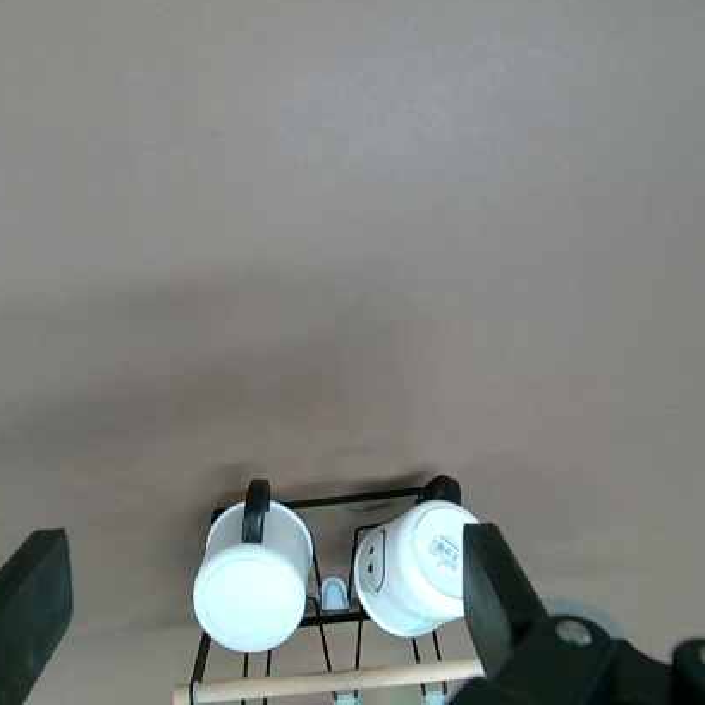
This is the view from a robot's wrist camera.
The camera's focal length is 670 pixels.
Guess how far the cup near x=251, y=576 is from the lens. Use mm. 493 mm
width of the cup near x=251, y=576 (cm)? 7.7 cm
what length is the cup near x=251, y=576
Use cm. 11.5 cm
